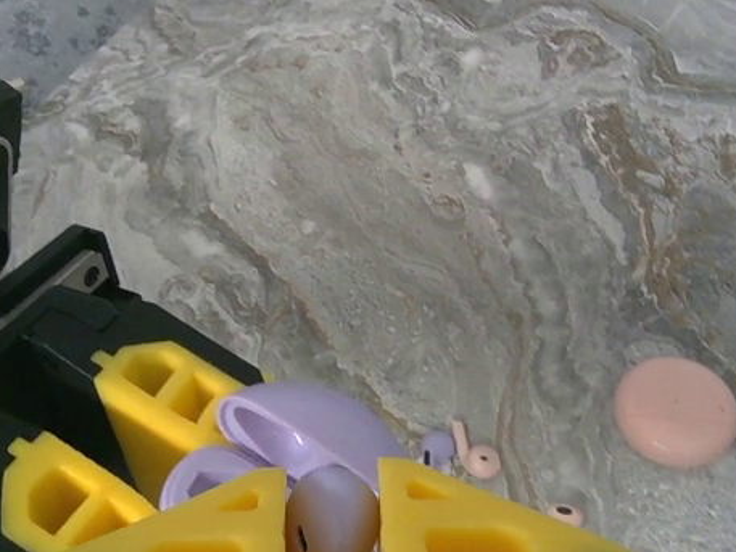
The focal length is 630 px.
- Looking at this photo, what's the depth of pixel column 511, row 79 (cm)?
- 43 cm
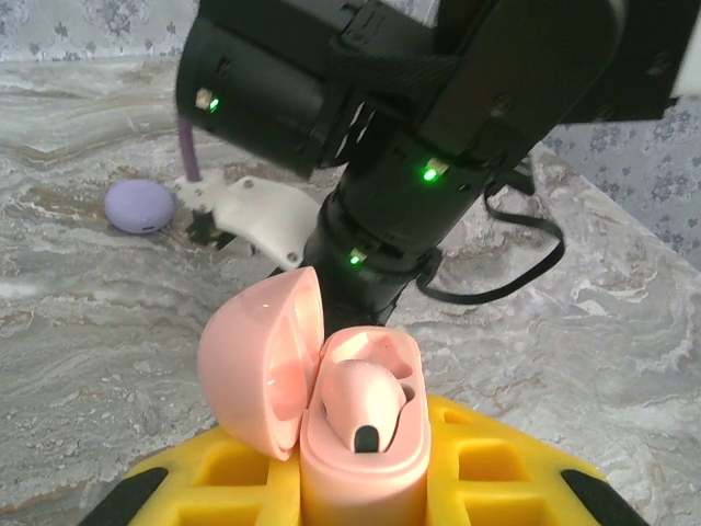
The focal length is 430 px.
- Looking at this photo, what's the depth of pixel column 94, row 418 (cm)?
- 25 cm
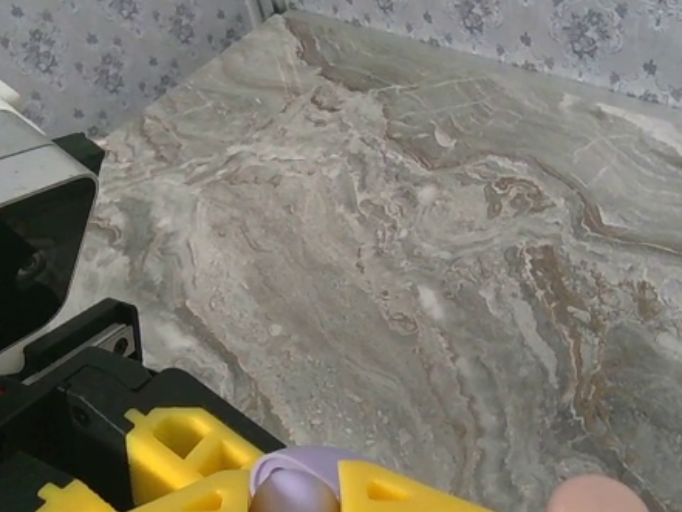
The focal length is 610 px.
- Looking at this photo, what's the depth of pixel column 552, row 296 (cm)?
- 42 cm
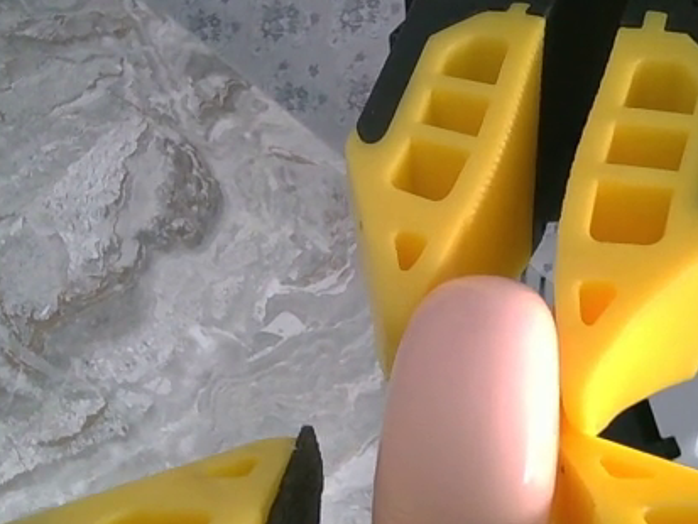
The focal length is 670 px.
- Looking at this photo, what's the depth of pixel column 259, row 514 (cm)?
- 7 cm
